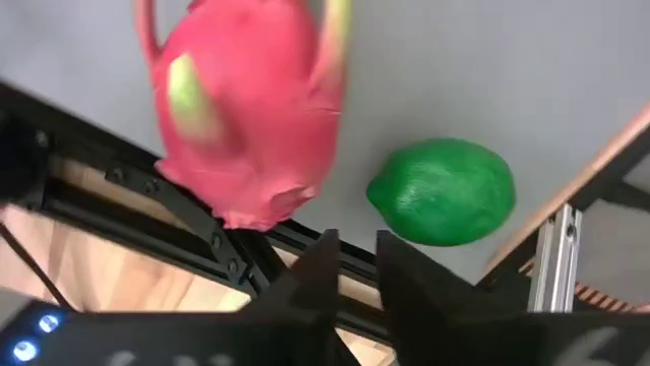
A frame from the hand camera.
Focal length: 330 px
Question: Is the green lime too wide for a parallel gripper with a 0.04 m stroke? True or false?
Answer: true

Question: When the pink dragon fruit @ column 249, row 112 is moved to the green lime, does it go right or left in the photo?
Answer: right

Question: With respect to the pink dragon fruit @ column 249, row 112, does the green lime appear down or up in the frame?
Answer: down

